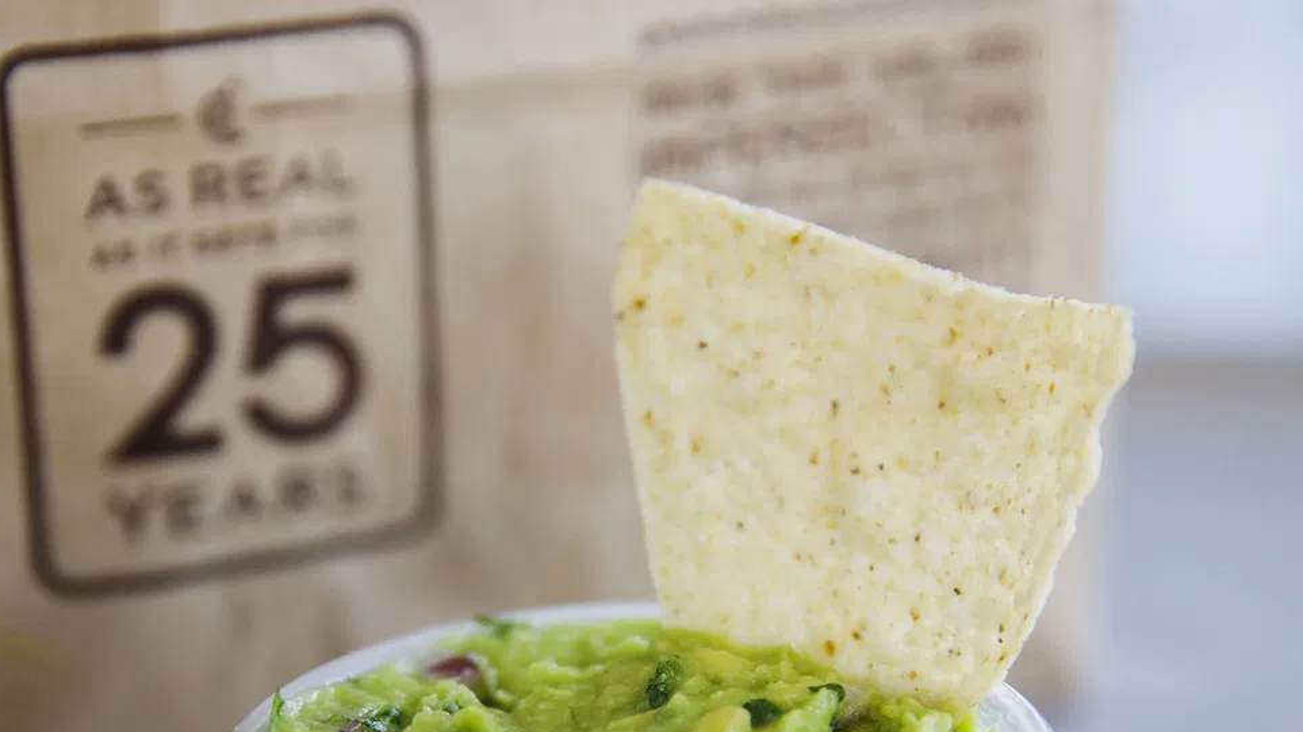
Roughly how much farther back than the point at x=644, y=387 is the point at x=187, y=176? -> 4.5 cm.
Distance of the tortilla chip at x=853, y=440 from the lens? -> 24.9 cm.
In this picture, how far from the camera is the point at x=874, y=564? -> 24.9 cm.
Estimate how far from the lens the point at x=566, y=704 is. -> 25.4 cm.
